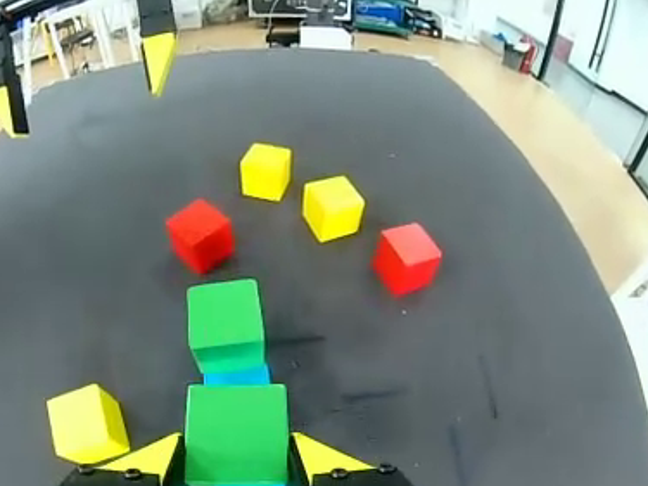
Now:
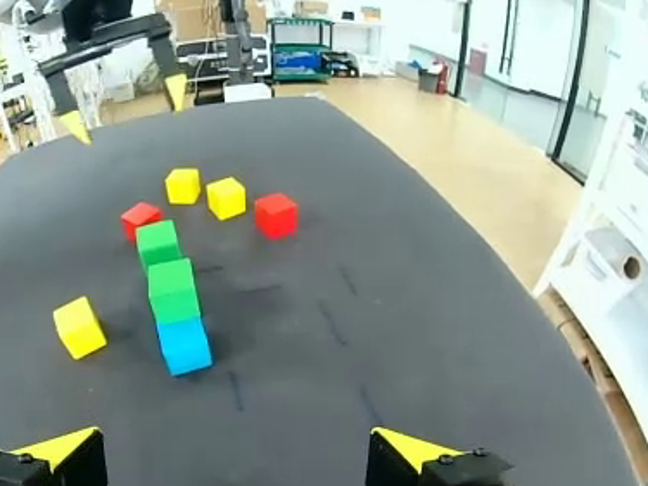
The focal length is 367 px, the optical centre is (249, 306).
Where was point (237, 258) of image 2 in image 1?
[342, 324]
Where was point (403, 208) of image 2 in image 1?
[549, 264]
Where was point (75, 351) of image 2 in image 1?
[85, 461]
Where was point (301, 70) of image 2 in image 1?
[382, 21]
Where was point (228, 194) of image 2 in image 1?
[339, 208]
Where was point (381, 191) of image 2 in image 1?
[524, 228]
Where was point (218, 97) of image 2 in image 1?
[293, 37]
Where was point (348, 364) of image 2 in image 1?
out of view
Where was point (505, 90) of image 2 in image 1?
[591, 87]
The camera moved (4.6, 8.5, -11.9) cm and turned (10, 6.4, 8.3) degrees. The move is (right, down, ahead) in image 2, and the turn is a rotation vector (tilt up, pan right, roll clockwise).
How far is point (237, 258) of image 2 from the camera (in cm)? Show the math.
Same point in image 1: (342, 324)
Lens distortion: small
Corrected for the turn = (342, 324) rotated by (-10, -6.4, -8.3) degrees = (307, 377)
Disparity in y = 377 − 258 = 119 px
Pixels from centre = 377 − 306 = 71 px
Depth = (focal length × move down − pixels from centre × move ahead) / disparity = (367 × 8.5 − 71 × (-11.9)) / 119 = (3119.5 − (-844.9)) / 119 = 3964.4 / 119 = 33.3 cm
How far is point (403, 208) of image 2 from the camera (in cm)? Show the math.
Same point in image 1: (549, 264)
Lens distortion: too large to triangulate
Depth ≈ 38.3 cm
